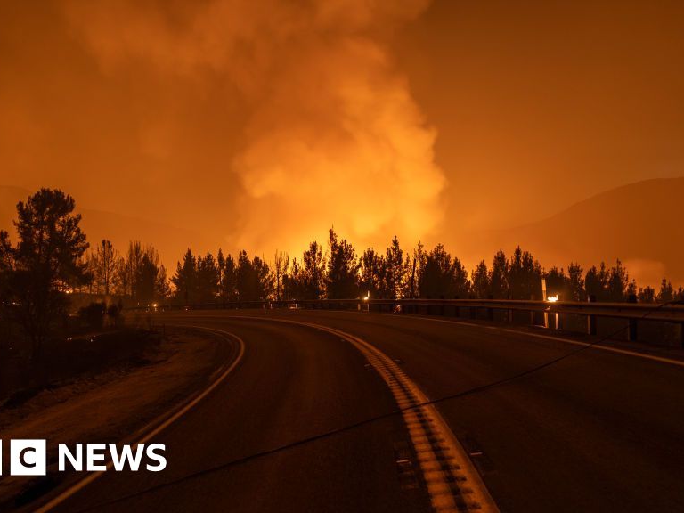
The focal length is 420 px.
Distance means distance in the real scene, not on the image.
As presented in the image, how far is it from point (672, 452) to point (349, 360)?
7539mm

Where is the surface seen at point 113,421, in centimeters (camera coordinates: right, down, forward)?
(-385, 281, 734)

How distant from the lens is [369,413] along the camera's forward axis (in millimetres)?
5846

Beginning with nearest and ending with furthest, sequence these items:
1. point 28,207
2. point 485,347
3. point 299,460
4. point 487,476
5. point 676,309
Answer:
point 487,476
point 299,460
point 676,309
point 485,347
point 28,207

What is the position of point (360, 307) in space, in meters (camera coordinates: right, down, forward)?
(1.80, 4.89, 40.11)

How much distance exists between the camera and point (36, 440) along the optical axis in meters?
6.88

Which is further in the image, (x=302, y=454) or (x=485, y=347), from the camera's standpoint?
(x=485, y=347)

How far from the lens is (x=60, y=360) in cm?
3188

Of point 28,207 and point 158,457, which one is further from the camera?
point 28,207

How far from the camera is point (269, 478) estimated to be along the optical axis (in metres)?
4.01

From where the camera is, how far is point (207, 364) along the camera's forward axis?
44.7 ft

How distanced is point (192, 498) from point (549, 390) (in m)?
5.05

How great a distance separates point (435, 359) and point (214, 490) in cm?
675

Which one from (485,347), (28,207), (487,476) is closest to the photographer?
(487,476)

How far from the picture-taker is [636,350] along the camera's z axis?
28.6 feet

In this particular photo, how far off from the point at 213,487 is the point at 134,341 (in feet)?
84.9

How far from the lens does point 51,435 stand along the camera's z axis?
23.0 feet

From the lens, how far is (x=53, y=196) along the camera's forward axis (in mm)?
45960

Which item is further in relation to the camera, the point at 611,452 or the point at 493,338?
the point at 493,338

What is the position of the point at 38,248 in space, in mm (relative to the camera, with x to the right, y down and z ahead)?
(-30255, -792, 43701)

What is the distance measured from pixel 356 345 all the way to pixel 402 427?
849 centimetres

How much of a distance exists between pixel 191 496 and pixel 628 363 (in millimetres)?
7458

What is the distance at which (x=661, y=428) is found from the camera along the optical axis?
4.35m
